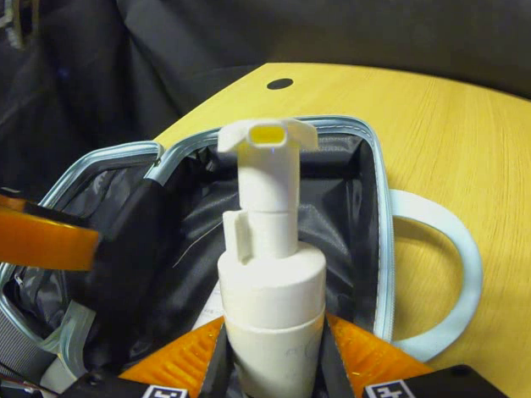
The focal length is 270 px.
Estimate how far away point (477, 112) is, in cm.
35.6
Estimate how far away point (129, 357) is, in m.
0.200
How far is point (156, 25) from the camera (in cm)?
68.3
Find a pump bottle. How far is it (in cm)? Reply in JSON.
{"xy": [272, 289], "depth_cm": 8.8}
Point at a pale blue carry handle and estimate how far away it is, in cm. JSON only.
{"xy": [451, 271], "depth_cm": 21.7}
